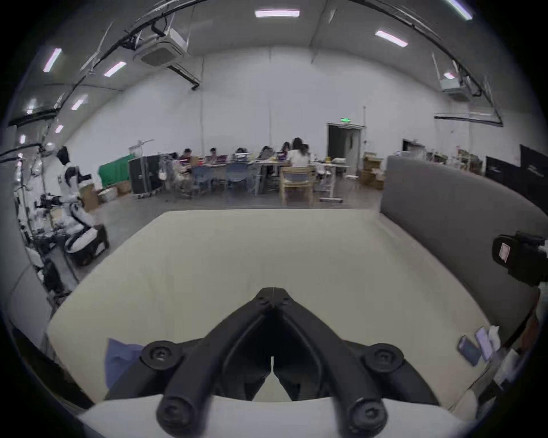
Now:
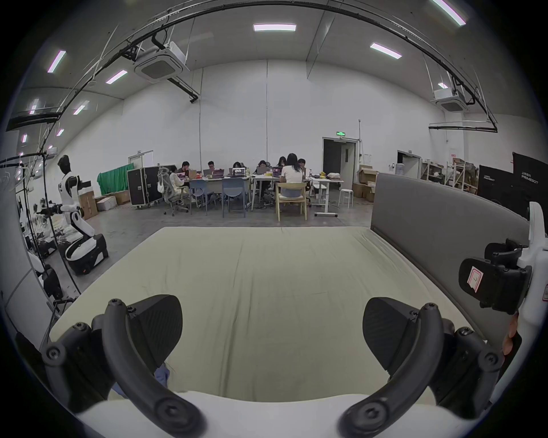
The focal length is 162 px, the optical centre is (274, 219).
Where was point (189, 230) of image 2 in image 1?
[194, 214]
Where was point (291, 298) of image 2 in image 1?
[307, 279]
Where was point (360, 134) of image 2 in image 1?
[364, 121]
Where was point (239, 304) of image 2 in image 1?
[250, 286]
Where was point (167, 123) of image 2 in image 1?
[168, 112]
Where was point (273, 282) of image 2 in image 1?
[286, 262]
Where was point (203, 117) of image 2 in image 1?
[205, 104]
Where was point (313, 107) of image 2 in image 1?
[317, 93]
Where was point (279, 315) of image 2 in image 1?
[295, 298]
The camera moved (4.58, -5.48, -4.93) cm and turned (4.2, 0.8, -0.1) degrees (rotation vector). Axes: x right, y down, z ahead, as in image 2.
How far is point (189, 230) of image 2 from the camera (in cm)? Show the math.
Same point in image 1: (194, 214)
Lens distortion: too large to triangulate
Depth by eye ≈ 132.0 cm
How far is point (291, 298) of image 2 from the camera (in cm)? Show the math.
Same point in image 1: (307, 279)
Lens distortion: too large to triangulate
Depth by eye ≈ 62.5 cm
